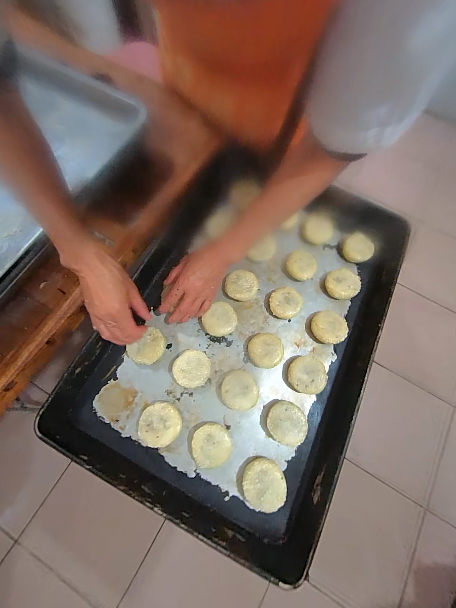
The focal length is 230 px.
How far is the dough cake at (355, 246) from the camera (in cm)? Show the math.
Edge pixels: (340, 248), (374, 248)
Actual size ≈ 6.8 cm
Apparent size = 374 − 340 = 34 px
Distance = focal length × actual size / apparent size = 230 × 6.8 / 34 = 46.0 cm
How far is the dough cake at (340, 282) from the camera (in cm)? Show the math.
Edge pixels: (323, 284), (361, 284)
Actual size ≈ 7.0 cm
Apparent size = 361 − 323 = 38 px
Distance = focal length × actual size / apparent size = 230 × 7.0 / 38 = 42.4 cm
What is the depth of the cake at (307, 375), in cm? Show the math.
Edge pixels: (286, 375), (327, 375)
Actual size ≈ 6.8 cm
Apparent size = 327 − 286 = 41 px
Distance = focal length × actual size / apparent size = 230 × 6.8 / 41 = 38.1 cm
